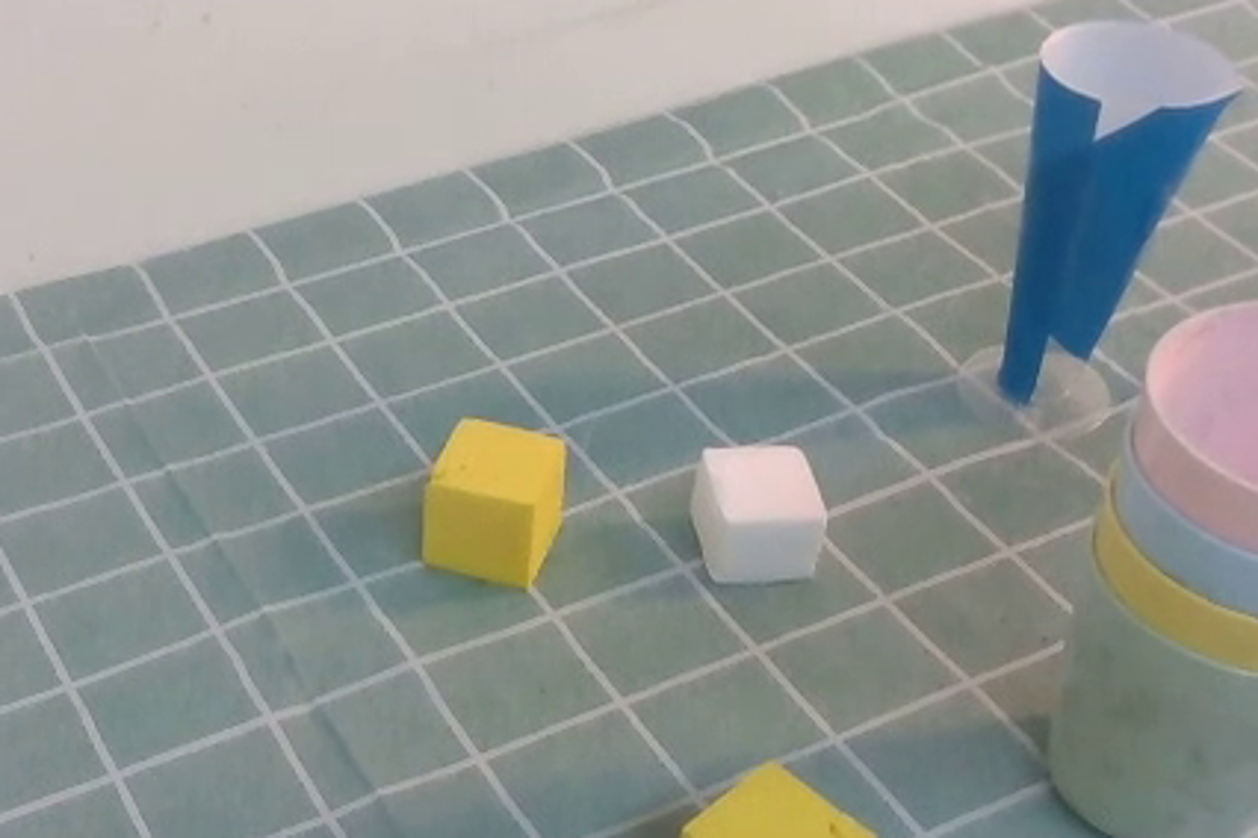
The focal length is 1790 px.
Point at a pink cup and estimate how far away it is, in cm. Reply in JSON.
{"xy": [1241, 426], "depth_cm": 42.8}
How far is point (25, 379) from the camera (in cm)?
65.0
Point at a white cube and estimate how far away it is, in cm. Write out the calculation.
Pixel: (754, 494)
Edge pixels: (758, 447), (758, 582)
Size in the image = 582 − 447 = 135 px
Actual size ≈ 4.3 cm
Distance from the camera = focal length × actual size ÷ size in the image = 1790 × 4.3 ÷ 135 = 57.0 cm
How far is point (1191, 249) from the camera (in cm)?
71.1
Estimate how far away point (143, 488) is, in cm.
60.8
